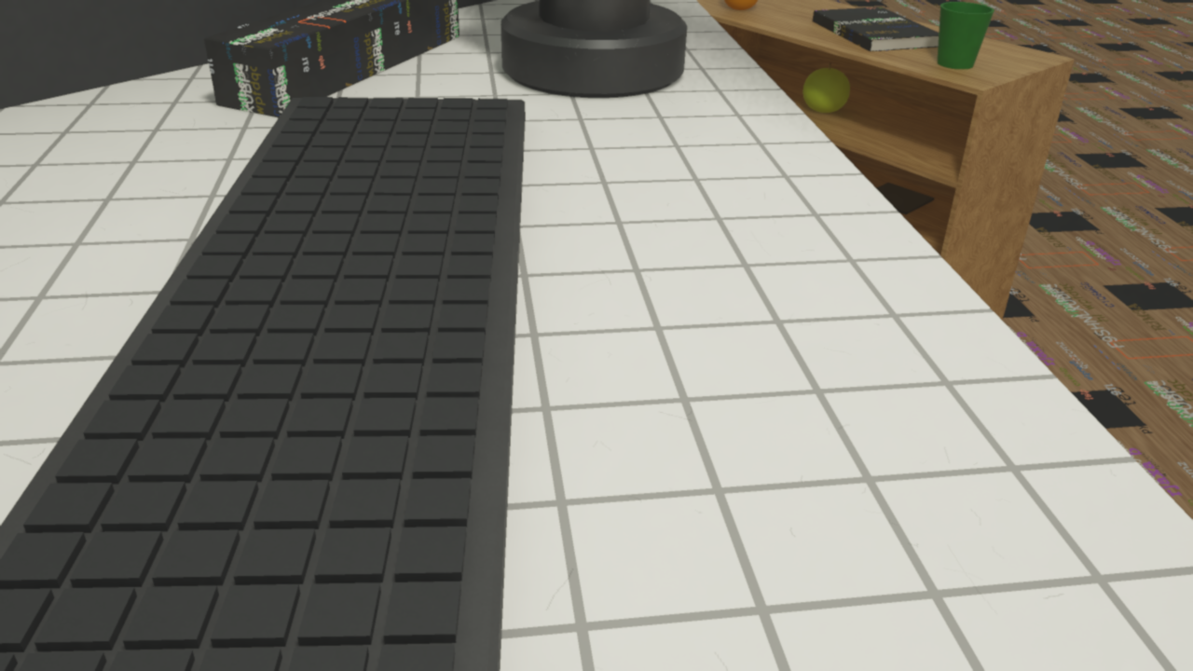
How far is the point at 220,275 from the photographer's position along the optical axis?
1.185ft

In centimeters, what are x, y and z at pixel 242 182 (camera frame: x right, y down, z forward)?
(-15.9, -6.9, 44.2)

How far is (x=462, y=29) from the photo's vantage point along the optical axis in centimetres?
72.8

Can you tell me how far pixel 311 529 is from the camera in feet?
0.814

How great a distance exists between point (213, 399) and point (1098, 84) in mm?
3881

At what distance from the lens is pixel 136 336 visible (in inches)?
12.97

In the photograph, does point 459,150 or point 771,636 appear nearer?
point 771,636

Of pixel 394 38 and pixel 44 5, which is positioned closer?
pixel 44 5

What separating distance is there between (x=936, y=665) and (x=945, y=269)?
21.7cm

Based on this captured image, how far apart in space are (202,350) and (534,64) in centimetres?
33.7

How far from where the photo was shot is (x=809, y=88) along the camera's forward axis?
1554 mm

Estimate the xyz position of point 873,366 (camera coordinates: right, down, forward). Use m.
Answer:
(0.099, 0.011, 0.350)

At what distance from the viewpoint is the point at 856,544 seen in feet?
0.893

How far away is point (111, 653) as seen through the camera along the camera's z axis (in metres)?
0.218

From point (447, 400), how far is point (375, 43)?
39.2 cm

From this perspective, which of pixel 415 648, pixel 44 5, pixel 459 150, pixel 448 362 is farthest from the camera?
pixel 44 5

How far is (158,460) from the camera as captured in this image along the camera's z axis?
270 millimetres
